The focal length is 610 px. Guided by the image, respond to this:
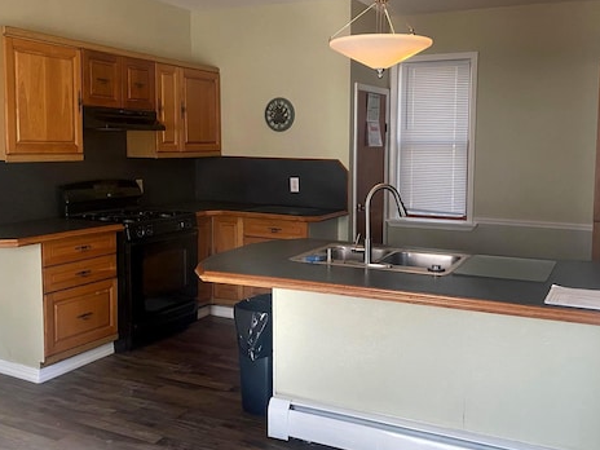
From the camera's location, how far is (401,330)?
268 centimetres

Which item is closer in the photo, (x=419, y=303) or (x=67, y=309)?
(x=419, y=303)

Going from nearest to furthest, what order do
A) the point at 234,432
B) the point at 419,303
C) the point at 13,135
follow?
the point at 419,303 < the point at 234,432 < the point at 13,135

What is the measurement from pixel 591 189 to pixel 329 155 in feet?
7.04

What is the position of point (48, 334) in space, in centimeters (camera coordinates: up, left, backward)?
(-65, 149, -376)

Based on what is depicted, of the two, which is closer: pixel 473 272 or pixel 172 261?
pixel 473 272

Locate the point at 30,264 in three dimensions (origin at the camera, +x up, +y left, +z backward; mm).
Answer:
(-231, 1594, -3729)

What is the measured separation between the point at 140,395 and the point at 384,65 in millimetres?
2282

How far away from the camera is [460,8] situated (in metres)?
5.06

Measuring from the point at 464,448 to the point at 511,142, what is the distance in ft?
10.5

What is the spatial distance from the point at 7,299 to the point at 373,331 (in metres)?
2.41

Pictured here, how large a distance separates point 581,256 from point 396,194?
9.30 ft

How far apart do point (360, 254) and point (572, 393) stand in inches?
49.0

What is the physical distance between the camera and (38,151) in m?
3.88

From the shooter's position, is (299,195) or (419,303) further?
(299,195)

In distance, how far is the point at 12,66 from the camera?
3.67 meters

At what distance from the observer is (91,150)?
4.63 metres

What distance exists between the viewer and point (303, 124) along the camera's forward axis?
5107 millimetres

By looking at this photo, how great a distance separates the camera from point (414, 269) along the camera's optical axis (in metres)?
2.75

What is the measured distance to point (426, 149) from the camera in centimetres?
553

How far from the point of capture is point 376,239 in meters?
5.59

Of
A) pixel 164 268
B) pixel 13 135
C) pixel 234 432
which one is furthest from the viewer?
pixel 164 268

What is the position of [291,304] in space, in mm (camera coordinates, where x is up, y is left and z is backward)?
(-378, 38, -2935)
